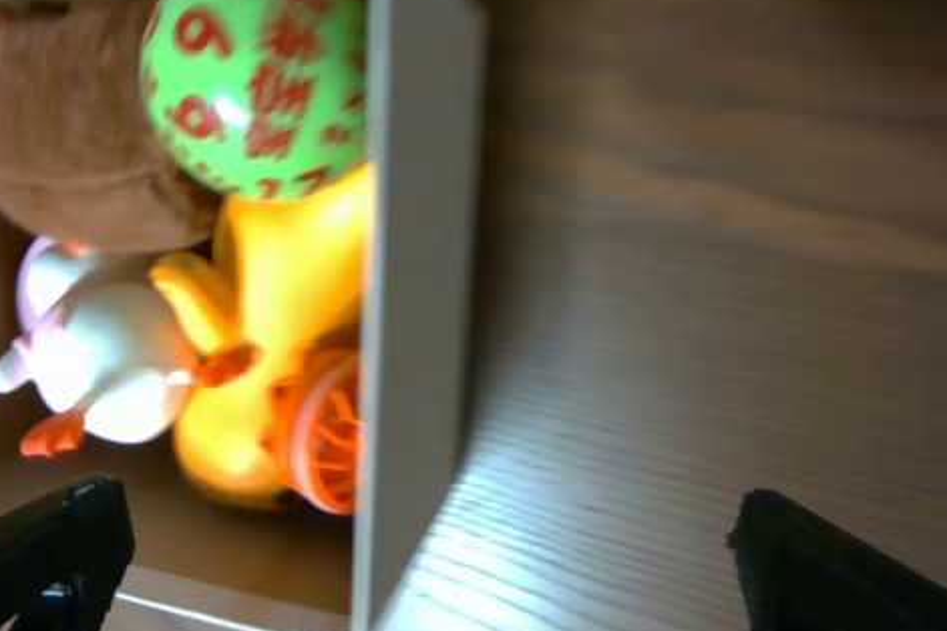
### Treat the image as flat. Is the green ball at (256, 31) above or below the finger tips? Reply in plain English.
In the image, the green ball at (256, 31) is above the finger tips.

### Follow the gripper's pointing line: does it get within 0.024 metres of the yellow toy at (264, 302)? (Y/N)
N.

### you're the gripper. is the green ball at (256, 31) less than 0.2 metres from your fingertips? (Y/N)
Y.

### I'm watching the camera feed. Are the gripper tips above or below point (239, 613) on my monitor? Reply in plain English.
The gripper tips appear above point (239, 613) in the 2D image.

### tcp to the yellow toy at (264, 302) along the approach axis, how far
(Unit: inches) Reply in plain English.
The along-axis distance from the fingertips to the yellow toy at (264, 302) works out to 4.5 inches.

